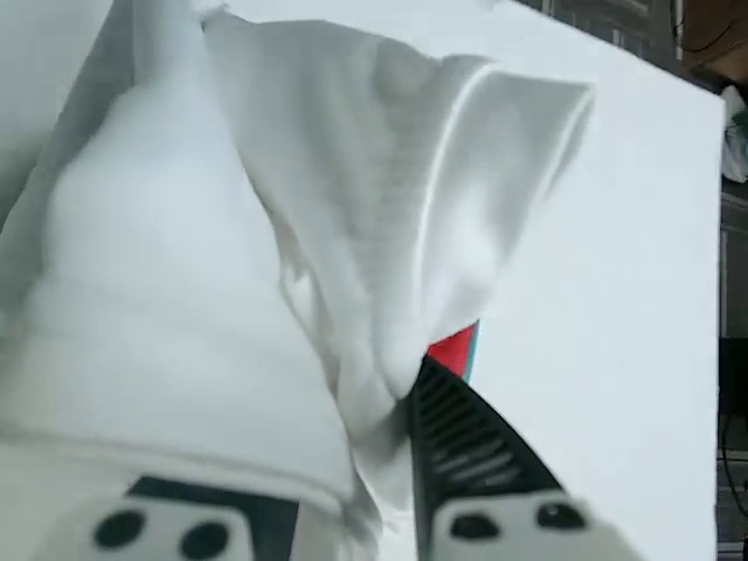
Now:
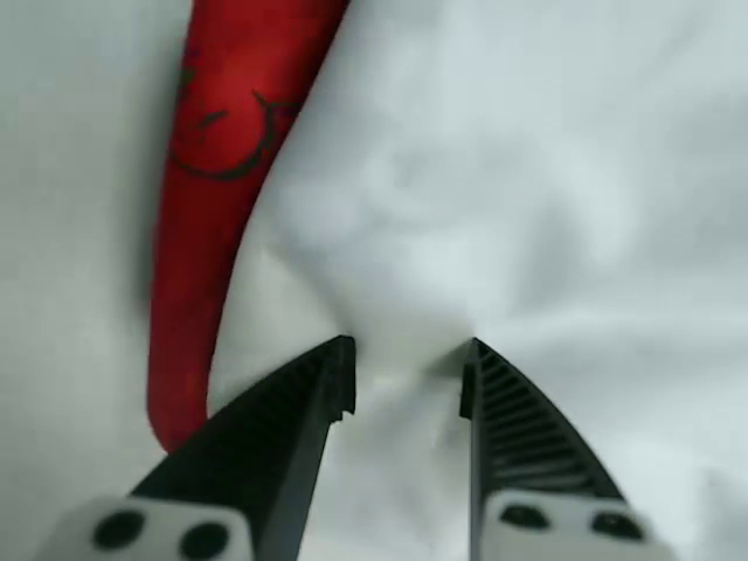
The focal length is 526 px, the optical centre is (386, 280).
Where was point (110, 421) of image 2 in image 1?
out of view
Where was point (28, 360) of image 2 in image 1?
out of view
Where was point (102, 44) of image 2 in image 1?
[3, 132]
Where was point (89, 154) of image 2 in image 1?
out of view
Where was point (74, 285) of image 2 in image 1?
out of view
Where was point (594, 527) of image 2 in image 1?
on the gripper
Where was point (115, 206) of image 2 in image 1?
out of view
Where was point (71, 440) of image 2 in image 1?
out of view
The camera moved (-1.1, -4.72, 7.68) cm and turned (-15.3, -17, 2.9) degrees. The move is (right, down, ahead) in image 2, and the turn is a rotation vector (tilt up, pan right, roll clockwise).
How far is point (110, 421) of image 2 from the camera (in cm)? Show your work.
Match in image 1: out of view, so can't triangulate
Estimated depth ~ 18.1 cm
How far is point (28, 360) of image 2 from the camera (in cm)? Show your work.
Match in image 1: out of view, so can't triangulate
Estimated depth ~ 17.5 cm
